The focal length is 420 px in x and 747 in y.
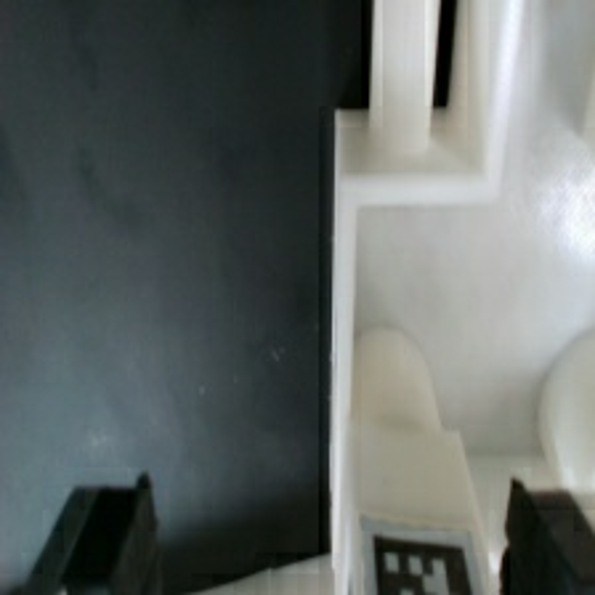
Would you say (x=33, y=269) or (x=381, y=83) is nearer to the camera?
(x=381, y=83)

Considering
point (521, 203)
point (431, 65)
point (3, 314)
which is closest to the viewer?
point (431, 65)

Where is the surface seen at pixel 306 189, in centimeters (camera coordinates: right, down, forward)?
(0.1, -1.7, 12.5)

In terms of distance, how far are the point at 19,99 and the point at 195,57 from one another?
2.08 inches

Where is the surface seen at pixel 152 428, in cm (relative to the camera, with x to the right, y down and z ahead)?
(-5.5, 2.8, 15.4)

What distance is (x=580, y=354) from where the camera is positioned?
0.130m

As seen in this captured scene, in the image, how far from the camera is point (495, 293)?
13.0 centimetres

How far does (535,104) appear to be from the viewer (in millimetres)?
114

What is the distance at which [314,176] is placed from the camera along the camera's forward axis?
0.124 meters

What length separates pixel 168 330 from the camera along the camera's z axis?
0.463 ft

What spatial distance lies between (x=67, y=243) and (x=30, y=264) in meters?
0.014

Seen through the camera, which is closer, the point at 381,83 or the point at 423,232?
the point at 381,83

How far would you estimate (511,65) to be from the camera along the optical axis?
4.36 inches

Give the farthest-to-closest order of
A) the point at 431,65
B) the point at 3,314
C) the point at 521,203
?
the point at 3,314
the point at 521,203
the point at 431,65

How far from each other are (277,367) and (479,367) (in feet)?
0.218

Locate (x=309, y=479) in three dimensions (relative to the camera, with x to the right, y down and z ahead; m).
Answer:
(0.003, 0.040, 0.158)

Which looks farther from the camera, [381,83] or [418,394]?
[418,394]

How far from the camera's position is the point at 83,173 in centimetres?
12.7

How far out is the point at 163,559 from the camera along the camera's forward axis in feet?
0.567

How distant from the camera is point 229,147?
12.2 centimetres

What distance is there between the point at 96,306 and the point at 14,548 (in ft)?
0.279

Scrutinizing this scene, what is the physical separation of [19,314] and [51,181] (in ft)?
0.109
